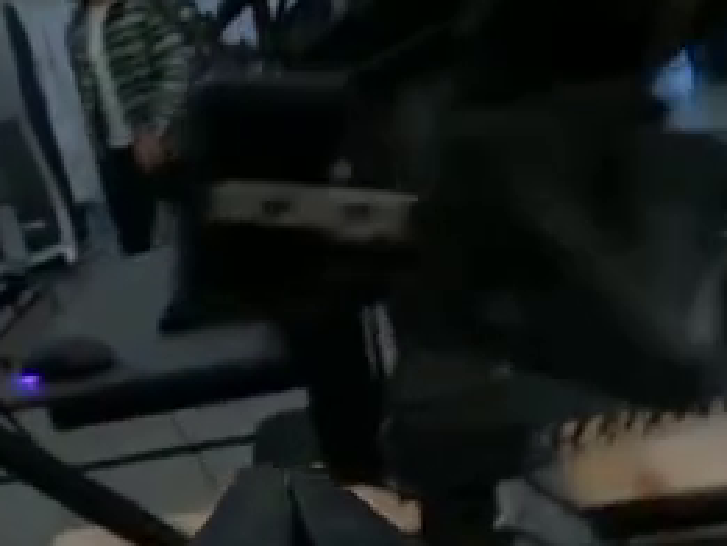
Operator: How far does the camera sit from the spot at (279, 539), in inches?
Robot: ~3.2in
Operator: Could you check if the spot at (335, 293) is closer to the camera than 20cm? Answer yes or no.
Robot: No
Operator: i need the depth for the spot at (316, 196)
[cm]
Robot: ~23.1cm
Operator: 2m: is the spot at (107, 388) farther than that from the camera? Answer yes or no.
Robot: No
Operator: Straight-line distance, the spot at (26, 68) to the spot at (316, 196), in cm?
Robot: ~490.7cm
